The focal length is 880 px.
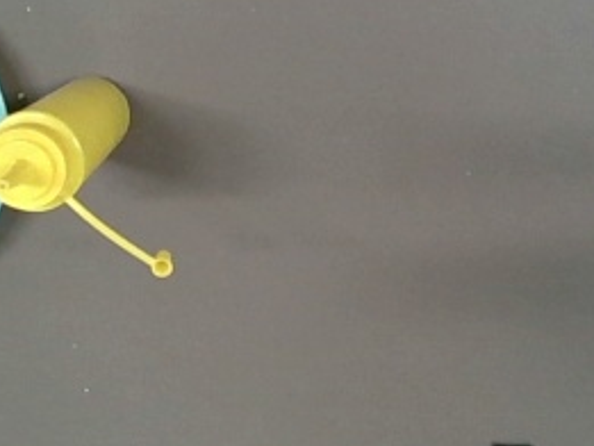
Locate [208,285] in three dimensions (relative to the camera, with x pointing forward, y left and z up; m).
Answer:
(0.572, 0.057, -0.039)

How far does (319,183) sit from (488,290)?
0.13 meters

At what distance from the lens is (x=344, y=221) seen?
0.56 meters

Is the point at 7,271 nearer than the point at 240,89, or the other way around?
the point at 240,89

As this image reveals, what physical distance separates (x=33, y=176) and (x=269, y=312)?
22.6cm

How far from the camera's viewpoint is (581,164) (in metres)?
0.55

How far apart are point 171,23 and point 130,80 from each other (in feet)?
0.14

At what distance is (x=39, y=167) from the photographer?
391mm

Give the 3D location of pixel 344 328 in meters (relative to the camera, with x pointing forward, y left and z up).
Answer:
(0.583, -0.031, -0.068)

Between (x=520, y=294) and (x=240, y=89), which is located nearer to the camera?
(x=240, y=89)

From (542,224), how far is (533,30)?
12.4cm

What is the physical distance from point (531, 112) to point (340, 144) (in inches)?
4.72

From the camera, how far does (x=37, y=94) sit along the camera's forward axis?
1.747ft

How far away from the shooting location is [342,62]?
52.9cm

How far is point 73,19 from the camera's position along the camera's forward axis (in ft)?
1.70

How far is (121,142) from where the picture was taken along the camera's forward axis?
0.54 metres

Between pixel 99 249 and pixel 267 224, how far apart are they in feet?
0.36

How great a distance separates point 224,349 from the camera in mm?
587

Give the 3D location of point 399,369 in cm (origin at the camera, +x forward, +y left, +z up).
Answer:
(59.3, -6.8, -9.6)

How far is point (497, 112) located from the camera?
54.1cm
